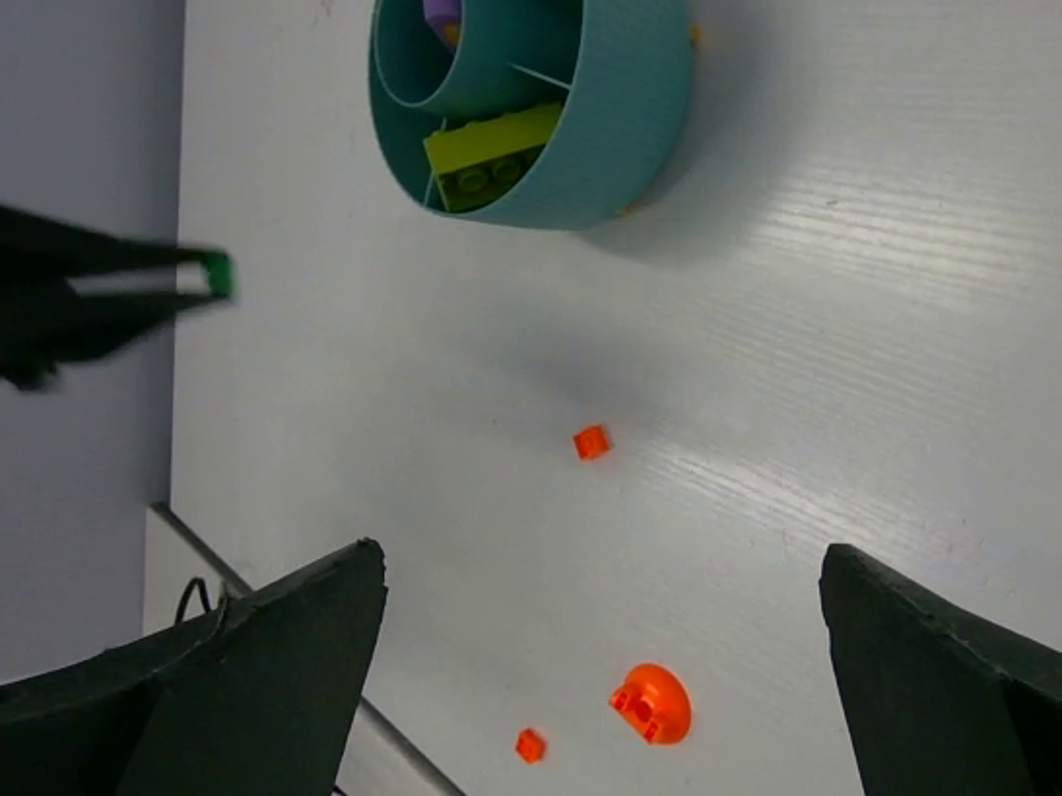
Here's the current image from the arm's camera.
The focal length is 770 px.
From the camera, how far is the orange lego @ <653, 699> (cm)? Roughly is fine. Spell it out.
Forty-two centimetres
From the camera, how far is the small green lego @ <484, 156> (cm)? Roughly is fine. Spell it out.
Thirty-four centimetres
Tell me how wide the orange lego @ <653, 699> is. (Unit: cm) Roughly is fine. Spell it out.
Four centimetres
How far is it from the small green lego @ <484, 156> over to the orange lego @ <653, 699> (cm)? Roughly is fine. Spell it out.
Twenty-nine centimetres
